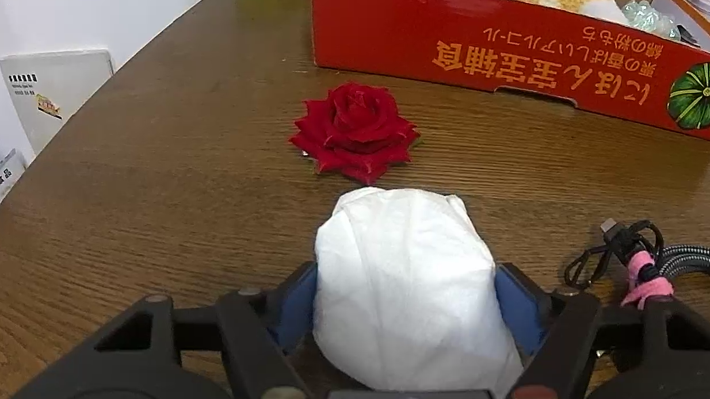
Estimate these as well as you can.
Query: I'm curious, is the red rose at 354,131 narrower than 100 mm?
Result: yes
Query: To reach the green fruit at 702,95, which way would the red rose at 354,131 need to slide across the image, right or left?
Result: right
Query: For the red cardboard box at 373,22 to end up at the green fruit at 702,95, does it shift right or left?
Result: right
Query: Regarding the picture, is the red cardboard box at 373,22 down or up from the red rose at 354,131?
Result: up
